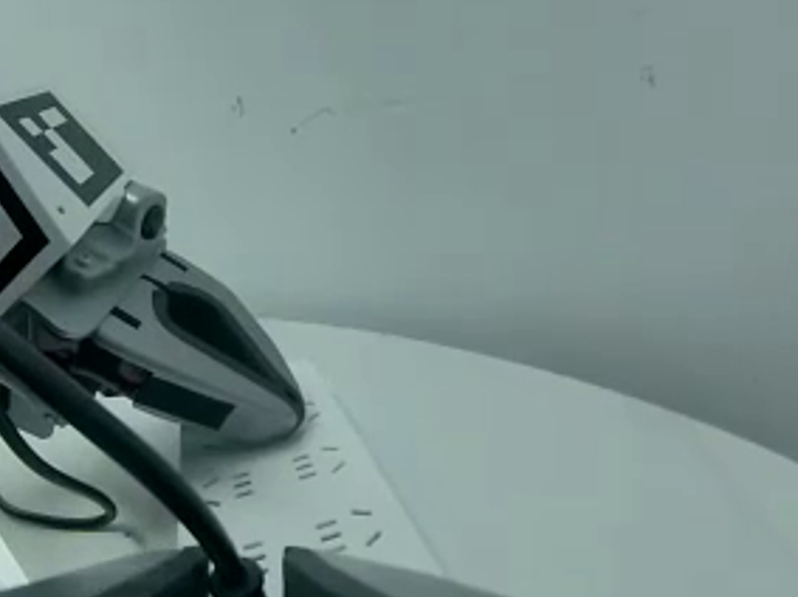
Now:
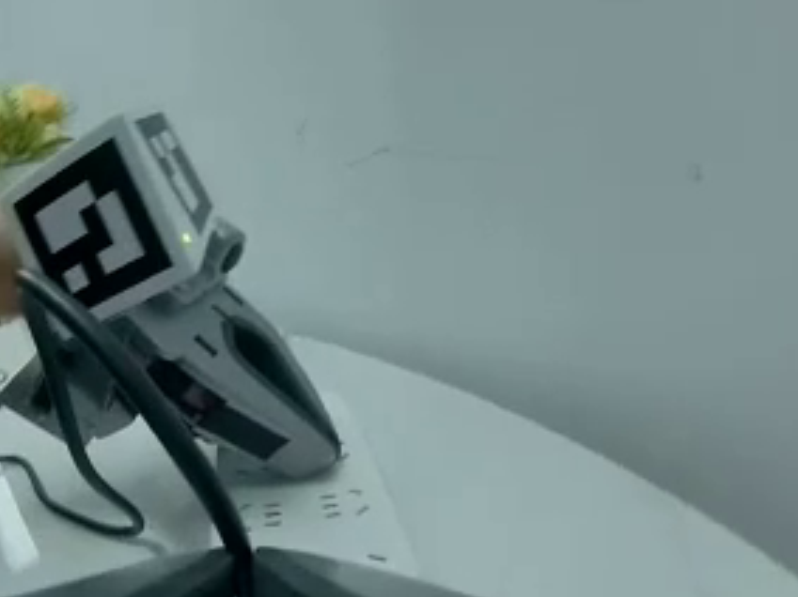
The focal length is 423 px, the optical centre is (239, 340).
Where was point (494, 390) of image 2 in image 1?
[463, 334]
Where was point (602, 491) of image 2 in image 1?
[593, 412]
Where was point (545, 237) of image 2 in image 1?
[488, 166]
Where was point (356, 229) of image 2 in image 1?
[297, 194]
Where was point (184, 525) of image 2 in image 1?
[154, 509]
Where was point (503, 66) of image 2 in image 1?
[419, 2]
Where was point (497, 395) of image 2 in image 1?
[467, 339]
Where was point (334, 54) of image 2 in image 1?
[251, 22]
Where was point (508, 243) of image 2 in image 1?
[452, 179]
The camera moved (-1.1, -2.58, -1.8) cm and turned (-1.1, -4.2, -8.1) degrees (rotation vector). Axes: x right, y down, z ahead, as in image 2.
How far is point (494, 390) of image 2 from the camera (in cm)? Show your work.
In image 1: (463, 334)
Lens distortion: too large to triangulate
Estimated depth ≈ 33.4 cm
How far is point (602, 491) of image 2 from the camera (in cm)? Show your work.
In image 1: (593, 412)
Lens distortion: too large to triangulate
Estimated depth ≈ 21.0 cm
